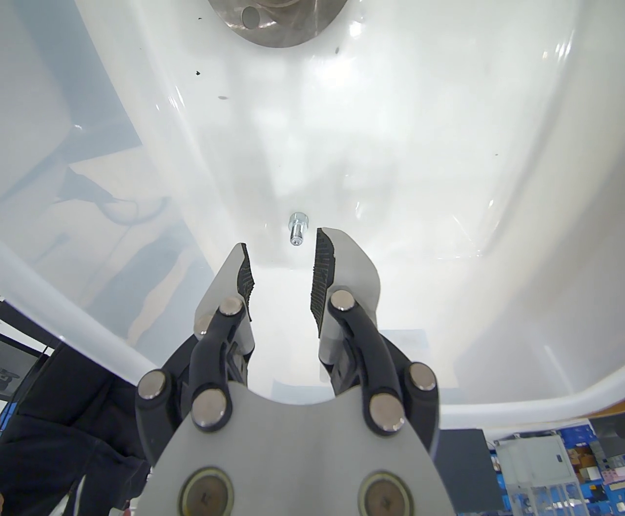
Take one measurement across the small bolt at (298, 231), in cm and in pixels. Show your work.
True span ≈ 2.2 cm
Edge pixels: (298, 212), (298, 246)
Span in pixels = 246 - 212 = 34 px
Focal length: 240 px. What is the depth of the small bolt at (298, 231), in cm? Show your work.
Depth = focal length · true span / span in pixels = 240 · 2.2 / 34 = 15.5 cm
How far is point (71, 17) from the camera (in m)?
0.085
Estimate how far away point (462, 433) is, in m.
0.730
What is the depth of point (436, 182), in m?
0.126
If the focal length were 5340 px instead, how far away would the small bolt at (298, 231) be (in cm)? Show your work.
Depth = focal length · true span / span in pixels = 5340 · 2.2 / 34 = 345.5 cm
